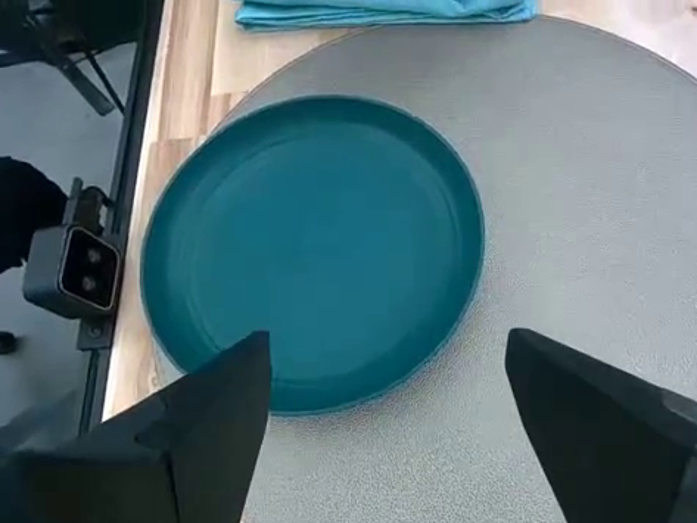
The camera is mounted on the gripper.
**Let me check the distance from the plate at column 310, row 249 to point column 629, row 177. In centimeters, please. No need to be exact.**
20cm

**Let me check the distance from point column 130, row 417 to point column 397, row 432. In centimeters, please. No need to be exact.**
21cm

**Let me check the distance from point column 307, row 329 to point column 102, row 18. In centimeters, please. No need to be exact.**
178cm

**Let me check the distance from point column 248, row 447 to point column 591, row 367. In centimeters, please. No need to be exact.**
6cm

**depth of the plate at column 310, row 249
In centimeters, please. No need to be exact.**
29cm

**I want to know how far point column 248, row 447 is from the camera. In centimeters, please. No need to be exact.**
9cm

